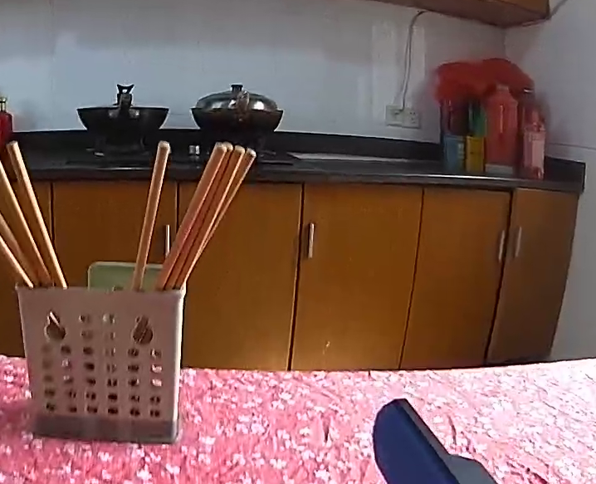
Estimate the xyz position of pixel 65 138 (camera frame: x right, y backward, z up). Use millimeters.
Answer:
(-902, -1846, 423)

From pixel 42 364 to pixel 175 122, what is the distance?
1713 millimetres

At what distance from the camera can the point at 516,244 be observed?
5.864 ft

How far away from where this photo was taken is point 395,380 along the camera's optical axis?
1.876ft

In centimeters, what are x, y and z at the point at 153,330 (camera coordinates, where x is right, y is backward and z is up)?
(-10.9, -37.6, -6.8)

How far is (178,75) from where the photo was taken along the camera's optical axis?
1.924 m

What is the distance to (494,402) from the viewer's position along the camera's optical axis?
536mm

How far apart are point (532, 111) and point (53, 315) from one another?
6.478 ft

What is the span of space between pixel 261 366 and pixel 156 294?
53.23 inches

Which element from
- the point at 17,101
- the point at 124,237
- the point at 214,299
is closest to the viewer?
the point at 124,237

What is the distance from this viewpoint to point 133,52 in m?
1.859

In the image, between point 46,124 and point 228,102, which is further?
point 46,124

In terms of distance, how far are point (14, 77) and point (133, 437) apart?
1868 millimetres

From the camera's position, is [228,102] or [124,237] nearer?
[124,237]

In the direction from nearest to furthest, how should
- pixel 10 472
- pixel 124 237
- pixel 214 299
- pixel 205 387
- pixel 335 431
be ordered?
1. pixel 10 472
2. pixel 335 431
3. pixel 205 387
4. pixel 124 237
5. pixel 214 299

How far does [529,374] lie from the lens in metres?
0.610

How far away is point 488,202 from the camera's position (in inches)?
68.13

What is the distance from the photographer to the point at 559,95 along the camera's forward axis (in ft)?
6.344

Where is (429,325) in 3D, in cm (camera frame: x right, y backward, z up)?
(48.1, -178.6, -28.6)

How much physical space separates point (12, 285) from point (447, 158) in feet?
5.737

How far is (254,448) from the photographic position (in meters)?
0.416

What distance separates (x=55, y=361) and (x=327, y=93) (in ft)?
6.215

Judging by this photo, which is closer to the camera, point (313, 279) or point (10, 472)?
point (10, 472)
